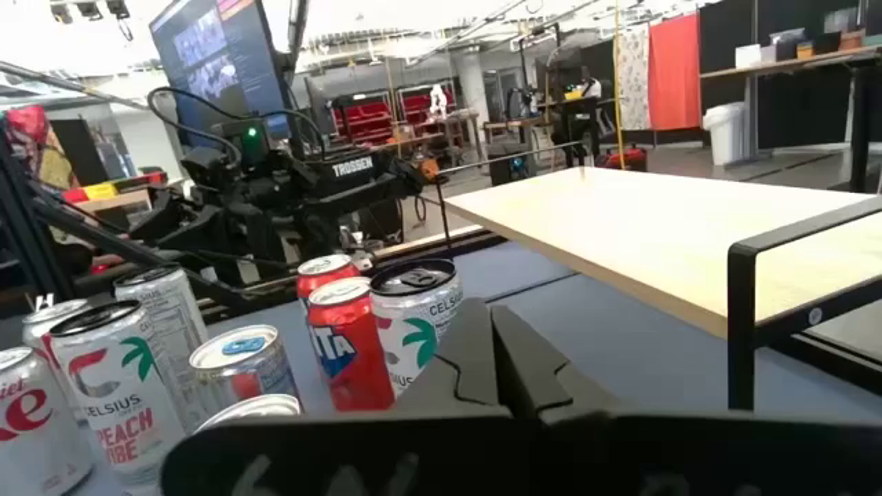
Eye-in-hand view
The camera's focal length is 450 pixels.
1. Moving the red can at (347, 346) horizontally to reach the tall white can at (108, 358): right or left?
Left.
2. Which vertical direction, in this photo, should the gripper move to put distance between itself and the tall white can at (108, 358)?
Up.
